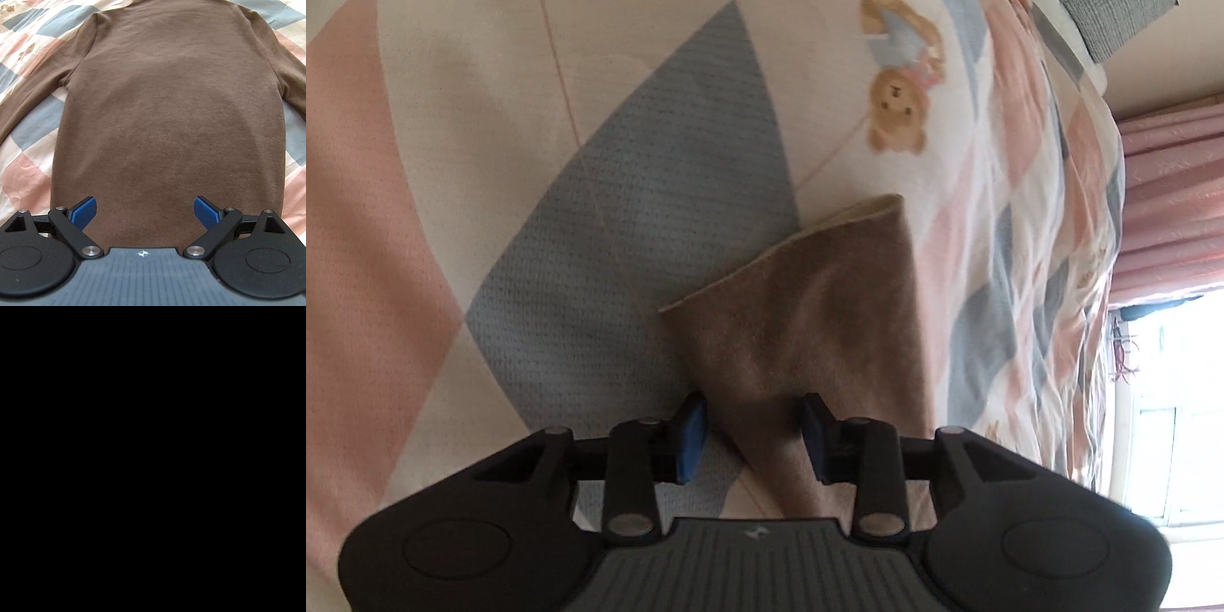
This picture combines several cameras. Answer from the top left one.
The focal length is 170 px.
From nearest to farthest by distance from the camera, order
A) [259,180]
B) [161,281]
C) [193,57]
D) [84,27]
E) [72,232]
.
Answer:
[161,281]
[72,232]
[259,180]
[193,57]
[84,27]

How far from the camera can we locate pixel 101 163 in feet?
0.813

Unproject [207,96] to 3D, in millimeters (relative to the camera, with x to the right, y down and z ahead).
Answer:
(74, -77, 225)

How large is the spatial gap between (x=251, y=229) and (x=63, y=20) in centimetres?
52.2

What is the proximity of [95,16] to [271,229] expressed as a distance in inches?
17.19

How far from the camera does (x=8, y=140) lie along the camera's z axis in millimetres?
286

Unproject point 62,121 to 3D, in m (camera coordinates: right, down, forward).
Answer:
(-0.149, -0.053, 0.262)

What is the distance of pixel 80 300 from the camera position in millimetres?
32

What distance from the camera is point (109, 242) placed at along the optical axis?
0.232m

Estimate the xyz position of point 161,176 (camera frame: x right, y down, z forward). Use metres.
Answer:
(0.011, 0.031, 0.226)

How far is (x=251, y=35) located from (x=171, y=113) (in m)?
0.217

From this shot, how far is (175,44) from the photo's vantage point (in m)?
0.253

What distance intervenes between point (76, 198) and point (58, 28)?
0.396 metres

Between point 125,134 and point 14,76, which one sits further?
point 14,76

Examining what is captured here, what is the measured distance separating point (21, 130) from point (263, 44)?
484mm

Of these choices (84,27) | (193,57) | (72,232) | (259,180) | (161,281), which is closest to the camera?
(161,281)

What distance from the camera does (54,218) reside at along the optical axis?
7.5 centimetres

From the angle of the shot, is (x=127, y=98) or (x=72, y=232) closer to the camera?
(x=72, y=232)

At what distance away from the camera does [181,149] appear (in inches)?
8.76

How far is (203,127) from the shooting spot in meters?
0.219

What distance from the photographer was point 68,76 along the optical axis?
27.2cm

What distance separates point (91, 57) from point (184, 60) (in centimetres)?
16.9

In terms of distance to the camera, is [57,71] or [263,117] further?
[57,71]
